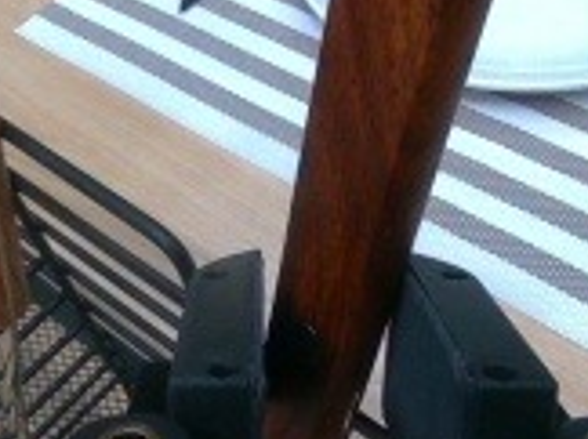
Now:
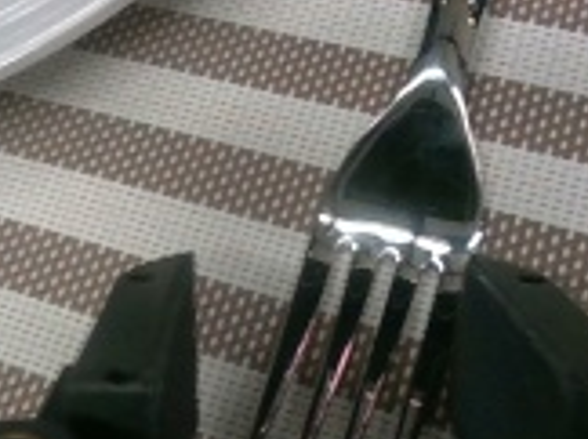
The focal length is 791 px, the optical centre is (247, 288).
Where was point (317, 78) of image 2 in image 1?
out of view
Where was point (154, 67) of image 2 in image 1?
out of view
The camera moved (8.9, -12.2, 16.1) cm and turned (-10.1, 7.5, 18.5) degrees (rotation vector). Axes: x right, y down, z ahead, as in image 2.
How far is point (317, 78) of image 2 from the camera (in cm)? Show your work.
Same point in image 1: out of view, so can't triangulate
Depth by eye ≈ 13.0 cm
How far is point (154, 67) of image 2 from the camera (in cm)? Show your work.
Same point in image 1: out of view, so can't triangulate
Depth by eye ≈ 13.6 cm
